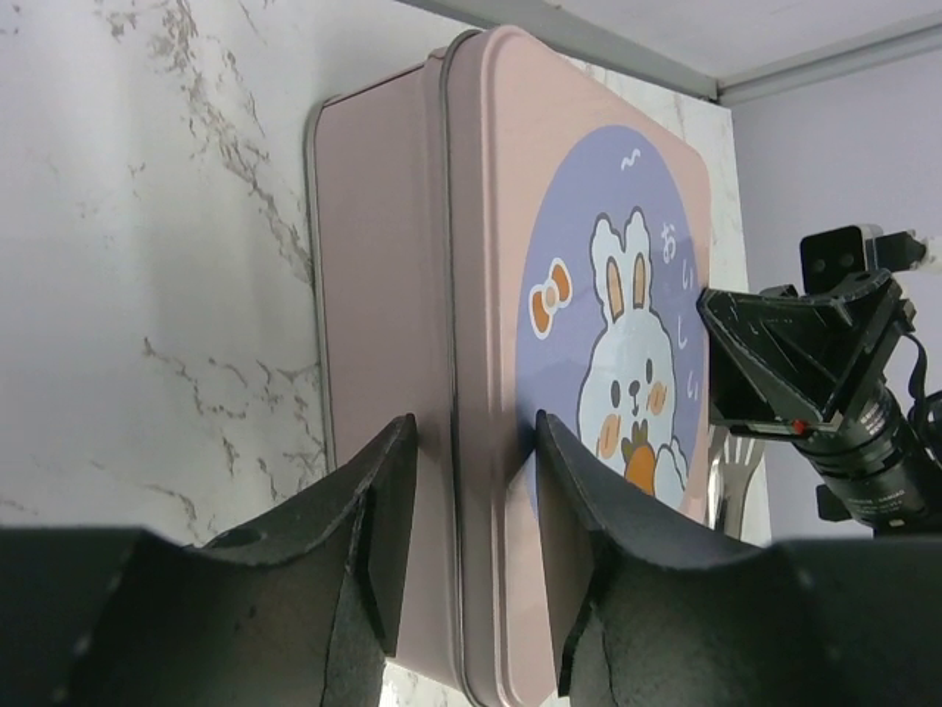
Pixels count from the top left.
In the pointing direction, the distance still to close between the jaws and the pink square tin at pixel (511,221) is 1.3 inches.
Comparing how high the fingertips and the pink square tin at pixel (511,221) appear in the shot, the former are lower.
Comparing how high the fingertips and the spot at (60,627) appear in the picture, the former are higher.
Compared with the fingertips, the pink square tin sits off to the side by 0.4 inches right.
